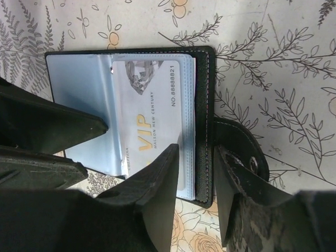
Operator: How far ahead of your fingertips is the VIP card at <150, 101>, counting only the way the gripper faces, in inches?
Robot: The axial distance from the jaws to the VIP card at <150, 101> is 1.2 inches.
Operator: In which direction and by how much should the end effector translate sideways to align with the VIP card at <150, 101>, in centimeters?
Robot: The lateral offset of the VIP card at <150, 101> from the gripper fingertips is 3.0 centimeters left.
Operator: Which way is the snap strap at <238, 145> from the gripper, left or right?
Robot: The snap strap at <238, 145> lies to the gripper's right.
